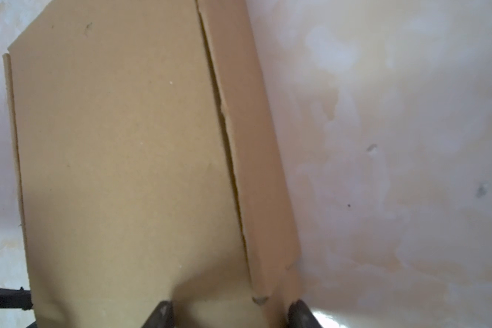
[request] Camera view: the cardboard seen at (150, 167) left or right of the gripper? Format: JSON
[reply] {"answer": "left"}
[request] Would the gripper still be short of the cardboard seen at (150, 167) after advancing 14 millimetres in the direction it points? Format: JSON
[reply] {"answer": true}
